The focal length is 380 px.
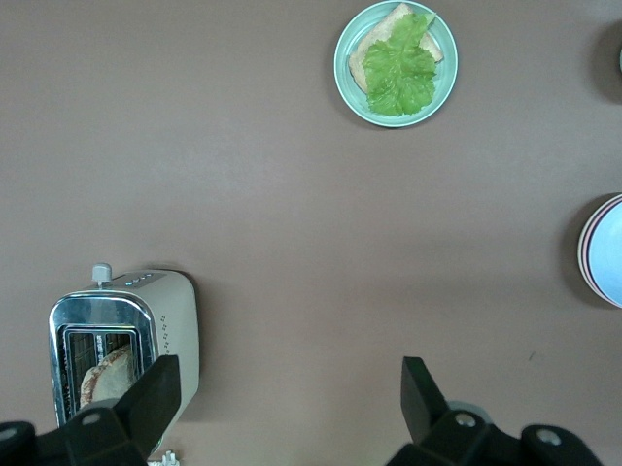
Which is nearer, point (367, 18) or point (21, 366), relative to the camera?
point (367, 18)

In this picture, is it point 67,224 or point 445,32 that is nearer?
point 445,32

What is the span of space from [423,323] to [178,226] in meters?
0.47

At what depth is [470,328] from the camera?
2.185 ft

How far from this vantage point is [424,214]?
2.135 feet

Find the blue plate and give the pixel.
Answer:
[609,254]

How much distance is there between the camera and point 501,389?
0.67 meters

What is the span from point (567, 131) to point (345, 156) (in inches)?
14.82

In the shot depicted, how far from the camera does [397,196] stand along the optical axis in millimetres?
650

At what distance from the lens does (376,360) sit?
677 mm

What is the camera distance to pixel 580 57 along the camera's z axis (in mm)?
620

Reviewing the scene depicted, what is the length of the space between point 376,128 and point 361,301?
30.1cm

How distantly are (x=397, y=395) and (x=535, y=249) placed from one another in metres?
0.35

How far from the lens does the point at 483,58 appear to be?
625 mm

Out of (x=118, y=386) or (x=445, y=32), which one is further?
(x=445, y=32)

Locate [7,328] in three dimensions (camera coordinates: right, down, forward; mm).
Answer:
(-570, 170, 695)

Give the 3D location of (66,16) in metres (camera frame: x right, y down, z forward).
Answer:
(-0.425, -0.379, 0.642)

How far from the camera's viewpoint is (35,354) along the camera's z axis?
697 millimetres
